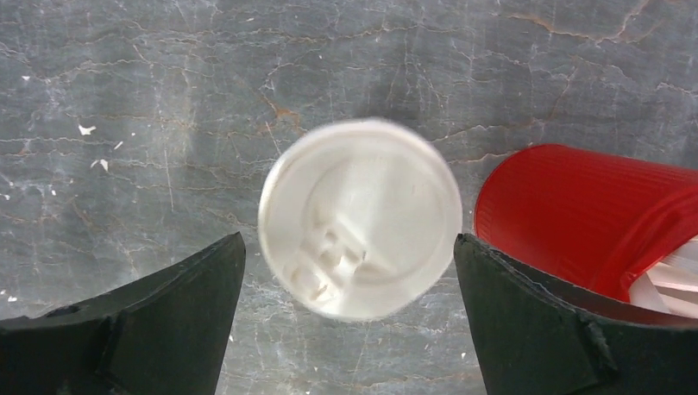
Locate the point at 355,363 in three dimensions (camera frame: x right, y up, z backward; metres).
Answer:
(0.005, -0.137, -0.306)

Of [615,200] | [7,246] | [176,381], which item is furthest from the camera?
[7,246]

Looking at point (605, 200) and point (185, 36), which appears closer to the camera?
point (605, 200)

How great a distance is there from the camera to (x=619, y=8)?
25.4 centimetres

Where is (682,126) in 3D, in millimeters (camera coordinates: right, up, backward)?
(250, 53, -275)

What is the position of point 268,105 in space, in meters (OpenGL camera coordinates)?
(-0.055, 0.063, -0.257)

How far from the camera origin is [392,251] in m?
0.181

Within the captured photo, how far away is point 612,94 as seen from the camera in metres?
0.267

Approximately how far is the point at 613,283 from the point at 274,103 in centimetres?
21.5

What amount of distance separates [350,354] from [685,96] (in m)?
0.321

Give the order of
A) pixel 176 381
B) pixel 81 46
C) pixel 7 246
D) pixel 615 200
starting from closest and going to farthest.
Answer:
pixel 176 381
pixel 615 200
pixel 81 46
pixel 7 246

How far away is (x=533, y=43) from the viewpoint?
25.6 cm

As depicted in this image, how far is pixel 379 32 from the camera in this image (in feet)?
0.818

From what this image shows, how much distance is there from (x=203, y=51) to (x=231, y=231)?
0.125m

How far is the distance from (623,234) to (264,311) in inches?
9.44

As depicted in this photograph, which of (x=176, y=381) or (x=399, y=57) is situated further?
(x=399, y=57)

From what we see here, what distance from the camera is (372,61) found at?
0.832 ft

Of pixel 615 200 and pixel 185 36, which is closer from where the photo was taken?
pixel 615 200

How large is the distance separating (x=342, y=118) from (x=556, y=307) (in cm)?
20.6

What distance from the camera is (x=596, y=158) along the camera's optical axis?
21.3 cm

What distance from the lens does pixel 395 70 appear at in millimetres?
255

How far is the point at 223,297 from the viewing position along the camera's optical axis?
126 mm

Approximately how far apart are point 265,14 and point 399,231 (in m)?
0.169
